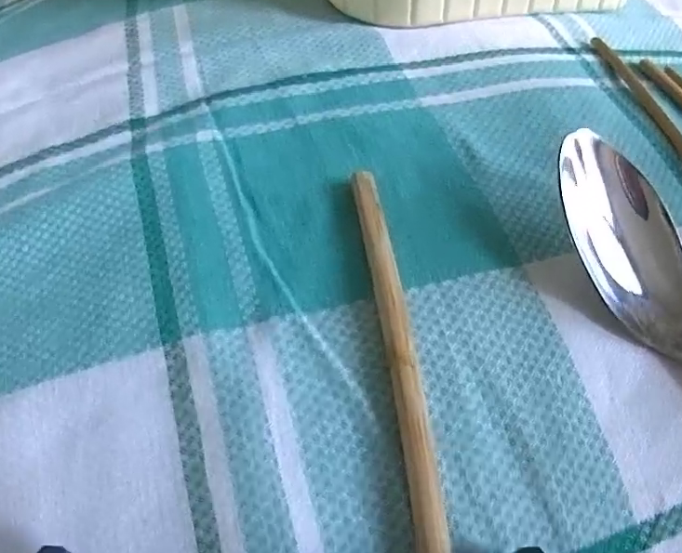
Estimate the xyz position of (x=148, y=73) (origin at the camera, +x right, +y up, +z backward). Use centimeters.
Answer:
(-7.3, 8.4, -21.1)

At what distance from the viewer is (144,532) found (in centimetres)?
11.3

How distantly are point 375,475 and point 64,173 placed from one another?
142 mm

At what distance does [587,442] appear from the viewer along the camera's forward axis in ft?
0.411

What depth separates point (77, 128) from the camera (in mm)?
193

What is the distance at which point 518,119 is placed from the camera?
191 mm

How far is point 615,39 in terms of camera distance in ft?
0.763

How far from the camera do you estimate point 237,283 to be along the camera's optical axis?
0.151m

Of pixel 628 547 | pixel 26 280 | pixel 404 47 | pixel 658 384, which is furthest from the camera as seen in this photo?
pixel 404 47

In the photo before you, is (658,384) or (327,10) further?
(327,10)

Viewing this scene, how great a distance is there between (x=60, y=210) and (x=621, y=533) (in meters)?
0.183

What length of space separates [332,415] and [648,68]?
20.7 cm

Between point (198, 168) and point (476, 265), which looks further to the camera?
point (198, 168)

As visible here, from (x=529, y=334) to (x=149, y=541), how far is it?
0.106 m

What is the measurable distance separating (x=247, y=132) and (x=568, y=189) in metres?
0.102

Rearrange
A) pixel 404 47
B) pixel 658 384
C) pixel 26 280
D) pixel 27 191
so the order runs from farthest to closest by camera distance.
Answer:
pixel 404 47, pixel 27 191, pixel 26 280, pixel 658 384

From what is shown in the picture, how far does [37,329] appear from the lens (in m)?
0.145

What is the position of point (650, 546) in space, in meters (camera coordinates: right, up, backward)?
(0.075, -0.059, -0.110)

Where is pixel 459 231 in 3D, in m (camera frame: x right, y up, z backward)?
(0.033, 0.013, -0.161)

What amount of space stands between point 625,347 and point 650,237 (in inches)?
1.21

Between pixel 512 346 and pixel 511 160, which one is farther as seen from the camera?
pixel 511 160

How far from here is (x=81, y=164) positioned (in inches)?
7.11

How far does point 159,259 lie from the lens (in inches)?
6.16
